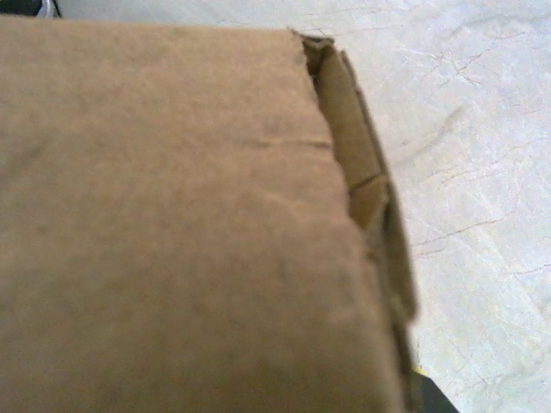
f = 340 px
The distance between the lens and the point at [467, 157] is 19.9 cm.
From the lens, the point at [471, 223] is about 19.5 cm away.
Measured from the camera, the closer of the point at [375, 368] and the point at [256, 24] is the point at [375, 368].
